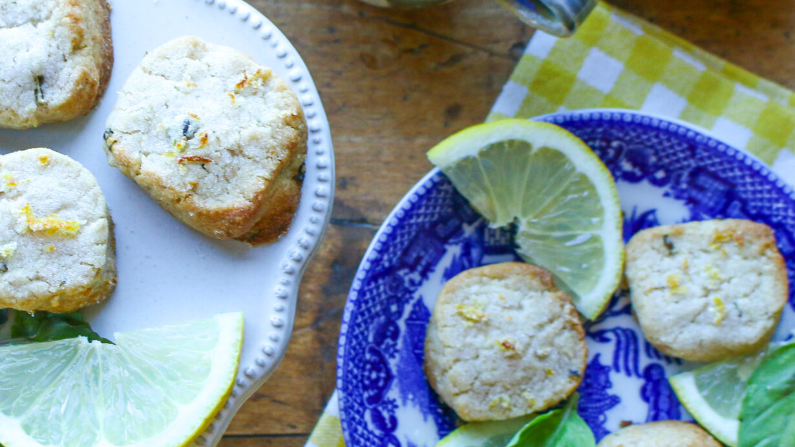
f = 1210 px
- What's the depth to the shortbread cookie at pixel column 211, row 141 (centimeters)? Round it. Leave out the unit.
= 30
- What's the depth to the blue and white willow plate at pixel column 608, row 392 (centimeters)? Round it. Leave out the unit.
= 35
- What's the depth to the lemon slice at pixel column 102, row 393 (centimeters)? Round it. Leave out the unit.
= 30
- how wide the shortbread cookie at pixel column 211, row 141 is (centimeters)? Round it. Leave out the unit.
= 4
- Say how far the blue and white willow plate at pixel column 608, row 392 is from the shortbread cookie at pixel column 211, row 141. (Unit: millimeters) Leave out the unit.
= 143
